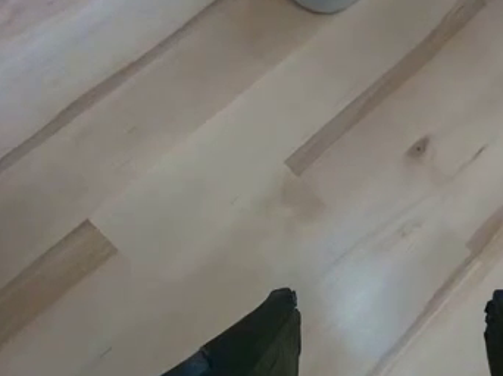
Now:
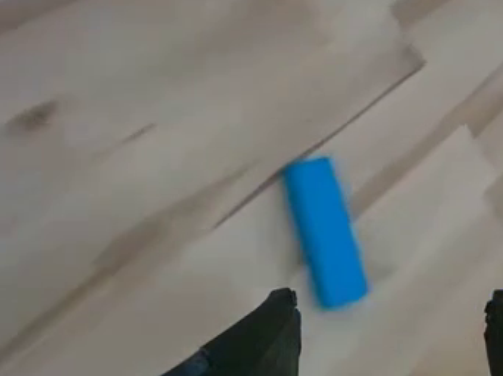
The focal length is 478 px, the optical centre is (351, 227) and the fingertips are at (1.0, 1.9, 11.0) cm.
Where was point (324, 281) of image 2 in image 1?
out of view
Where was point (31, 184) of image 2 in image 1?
[423, 196]
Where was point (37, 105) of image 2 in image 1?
[418, 140]
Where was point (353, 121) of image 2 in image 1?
out of view
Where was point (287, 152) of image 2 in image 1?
out of view
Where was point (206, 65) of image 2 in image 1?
out of view
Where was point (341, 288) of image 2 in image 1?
out of view
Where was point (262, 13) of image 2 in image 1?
out of view
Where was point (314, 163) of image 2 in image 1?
out of view
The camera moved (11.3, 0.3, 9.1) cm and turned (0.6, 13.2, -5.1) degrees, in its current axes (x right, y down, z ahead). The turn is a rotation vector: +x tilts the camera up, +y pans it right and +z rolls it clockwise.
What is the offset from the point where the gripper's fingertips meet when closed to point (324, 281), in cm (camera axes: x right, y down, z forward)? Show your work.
Match in image 1: out of view, so can't triangulate
Depth ≈ 23.9 cm
Right of the camera = (x - centre x) · depth / focal length = (324 - 351) · 23.9 / 478 = -1.3 cm
Down from the camera = (y - centre y) · depth / focal length = (281 - 227) · 23.9 / 478 = 2.7 cm
Offset = (right, down, depth) - fingertips = (-1.3, 2.7, 23.9) - (1.0, 1.9, 11.0) = (-2.3, 0.8, 12.9) cm
Between the fingers? no
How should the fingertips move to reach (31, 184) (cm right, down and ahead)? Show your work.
Match in image 1: (423, 196)
Lens distortion: small
Without the rotation = (423, 196) rotated by (-0.6, -13.2, 5.1) degrees = (315, 203)
Parallax in x = 315 - 31 = 284 px
Pixels from centre = 315 - 351 = -36 px
Depth = (focal length · move right - pixels from centre · move ahead) / parallax = (478 · 11.3 - (-36) · 9.1) / 284 = (5401.4 - (-327.6)) / 284 = 5729 / 284 = 20.2 cm
Right of the camera ≈ -13.7 cm
Down from the camera ≈ -1.9 cm
Offset = (right, down, depth) - fingertips = (-13.7, -1.9, 20.2) - (1.0, 1.9, 11.0) = (-14.7, -3.8, 9.2) cm
Between the fingers? no
